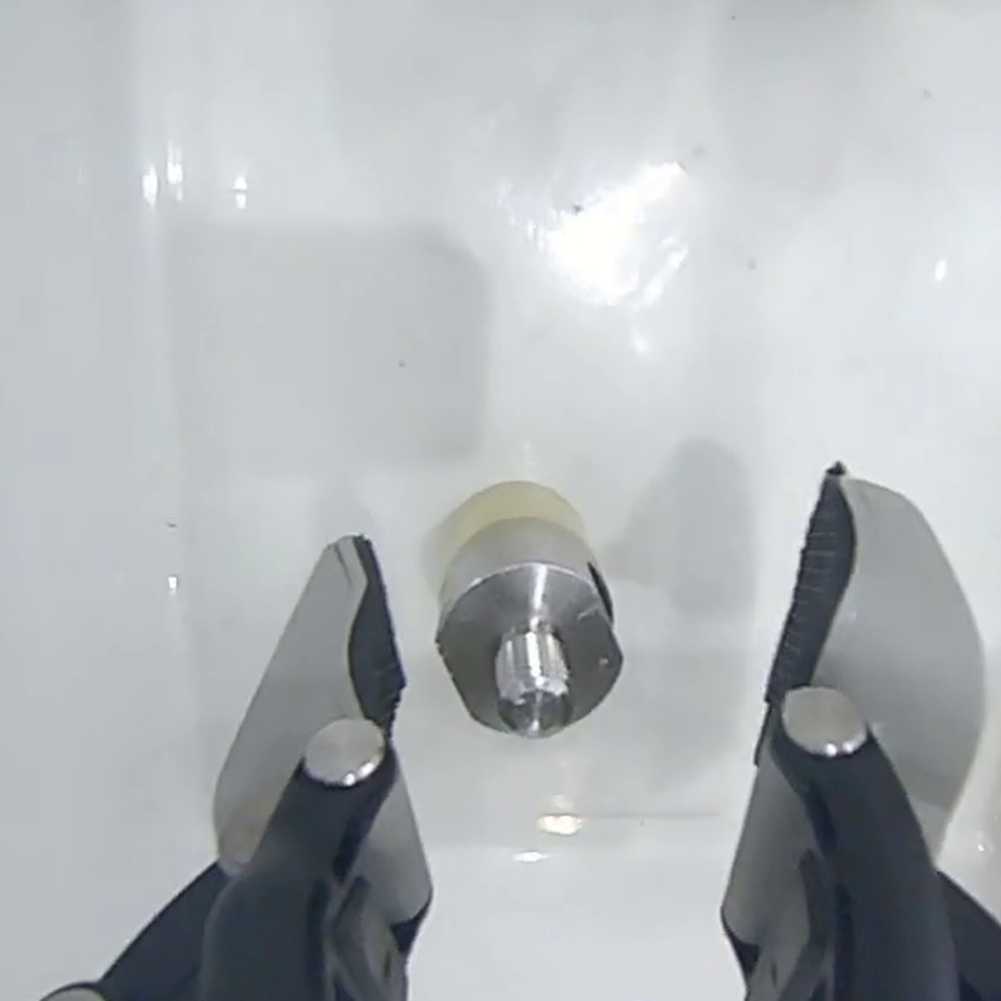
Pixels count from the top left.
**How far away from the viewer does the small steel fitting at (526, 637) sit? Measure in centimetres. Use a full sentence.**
From where the picture was taken, the small steel fitting at (526, 637) is about 10.8 cm away.

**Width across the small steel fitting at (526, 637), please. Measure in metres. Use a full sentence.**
Width-wise, the small steel fitting at (526, 637) comes in at 0.024 m.

